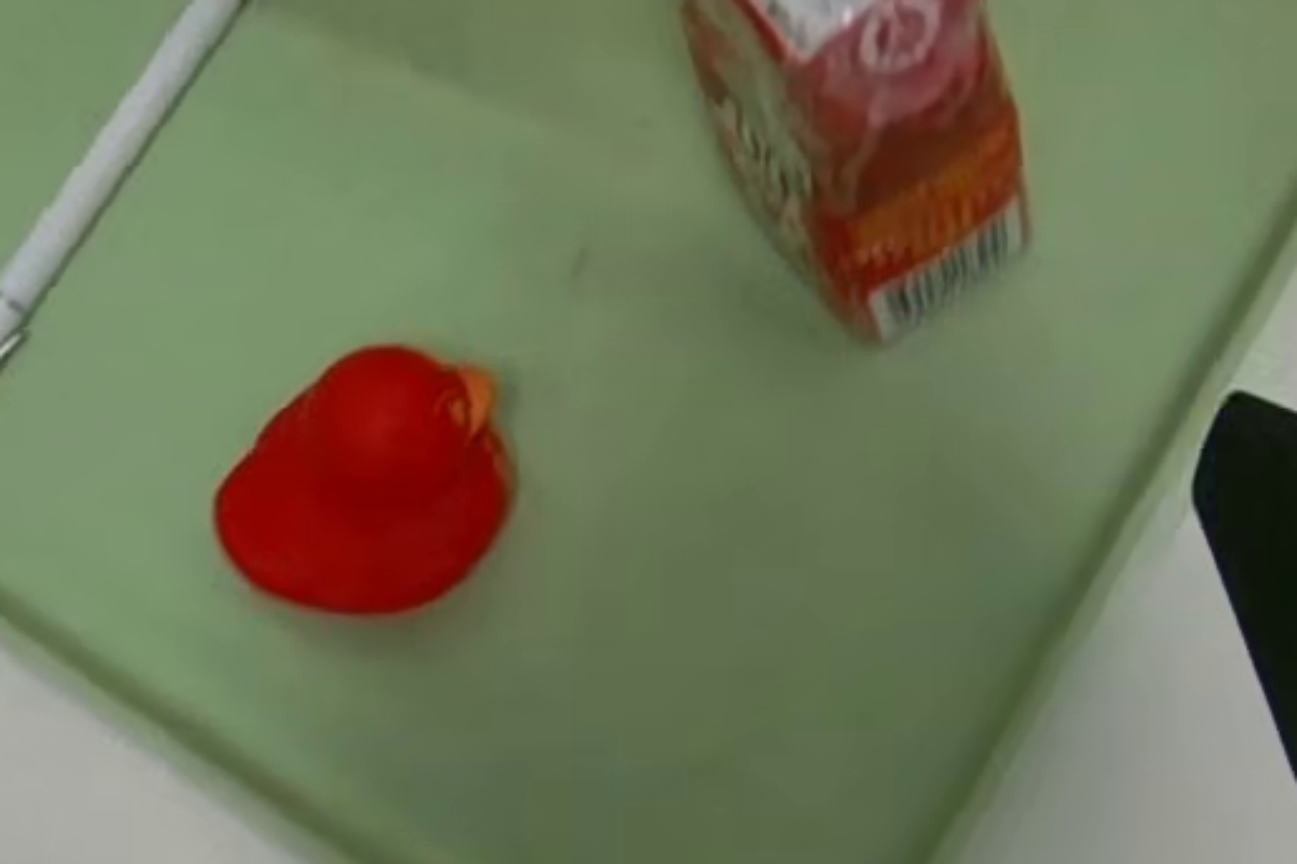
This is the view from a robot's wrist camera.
Left/right direction to push the small red rubber duck to the green tray at (651, 756): right.
In this shot, the vertical image direction of the small red rubber duck with respect to the green tray at (651, 756) is up.
